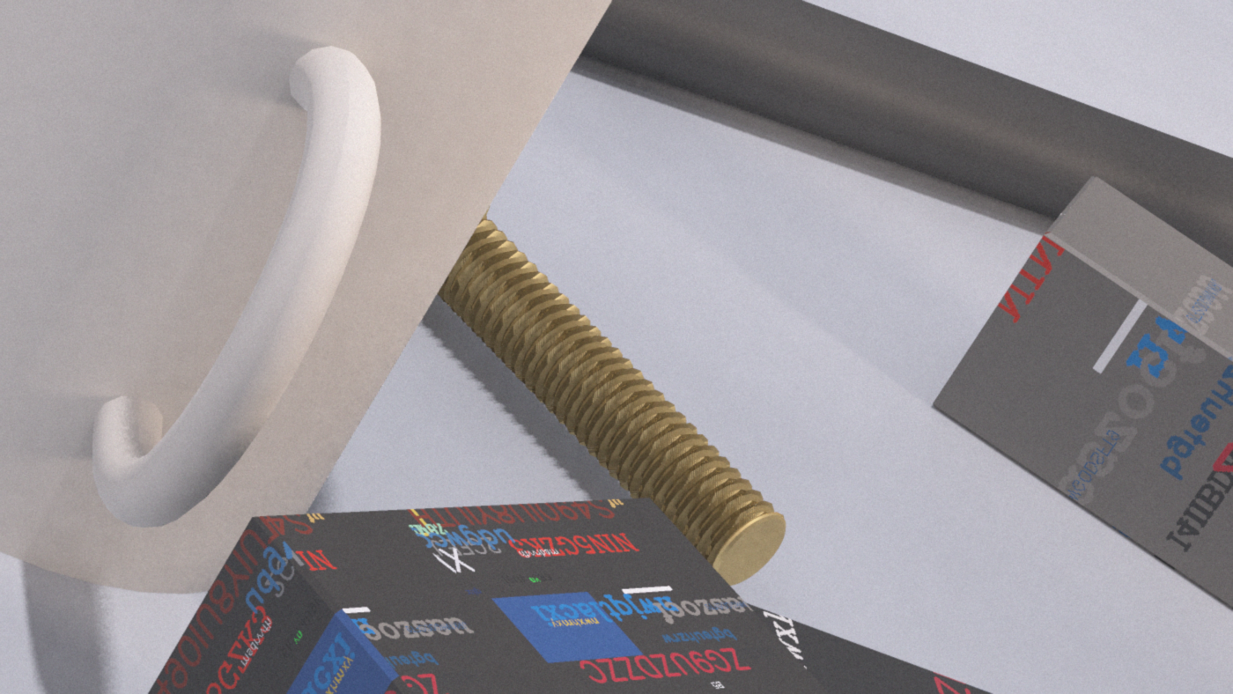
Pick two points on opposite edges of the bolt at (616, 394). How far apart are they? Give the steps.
Actual size ≈ 1.5 cm
Edge pixels: (574, 434), (640, 372)
Apparent size = √((640 − 574)² + (434 − 372)²) = 91 px
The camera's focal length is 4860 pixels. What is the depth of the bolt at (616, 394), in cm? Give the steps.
Depth = focal length × actual size ÷ apparent size = 4860 × 1.5 ÷ 91 = 80.1 cm
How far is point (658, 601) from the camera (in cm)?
64.5
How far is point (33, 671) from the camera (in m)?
0.680
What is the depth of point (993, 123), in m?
0.983
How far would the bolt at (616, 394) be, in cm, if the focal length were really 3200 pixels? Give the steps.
Depth = focal length × actual size ÷ apparent size = 3200 × 1.5 ÷ 91 = 52.7 cm
